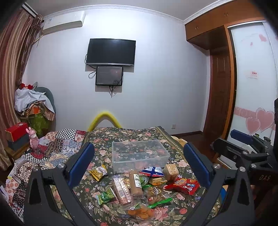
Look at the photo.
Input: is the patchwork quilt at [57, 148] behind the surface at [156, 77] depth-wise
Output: No.
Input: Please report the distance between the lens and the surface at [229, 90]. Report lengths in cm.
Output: Approx. 146.0 centimetres.
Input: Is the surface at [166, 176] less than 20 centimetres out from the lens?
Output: No.
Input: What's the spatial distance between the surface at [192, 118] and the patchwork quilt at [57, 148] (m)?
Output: Approx. 2.390 metres.
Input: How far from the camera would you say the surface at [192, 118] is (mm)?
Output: Approx. 2127 millimetres.
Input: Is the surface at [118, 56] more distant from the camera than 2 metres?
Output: No.
